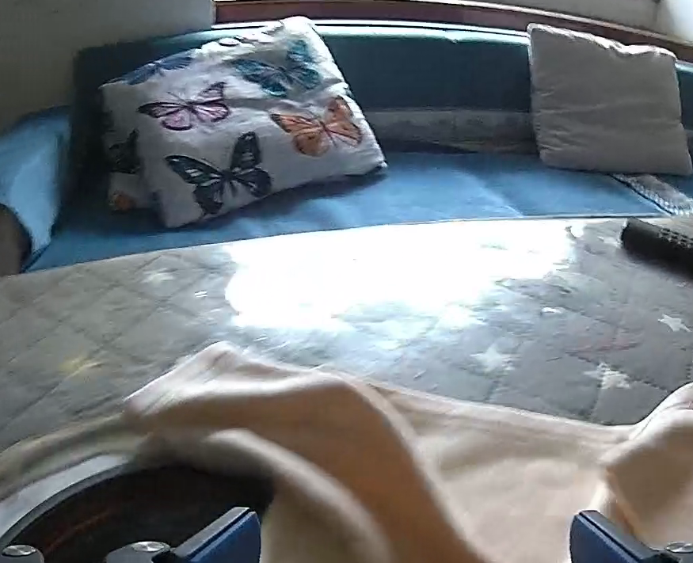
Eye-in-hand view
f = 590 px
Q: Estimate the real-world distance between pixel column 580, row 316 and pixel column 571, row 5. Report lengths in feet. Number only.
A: 8.3
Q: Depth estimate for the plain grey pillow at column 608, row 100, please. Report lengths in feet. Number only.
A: 5.6
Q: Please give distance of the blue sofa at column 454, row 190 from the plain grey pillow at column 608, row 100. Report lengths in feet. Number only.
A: 2.3
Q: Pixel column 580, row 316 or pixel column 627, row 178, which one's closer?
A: pixel column 580, row 316
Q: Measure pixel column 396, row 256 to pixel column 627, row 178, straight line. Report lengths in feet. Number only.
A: 5.0
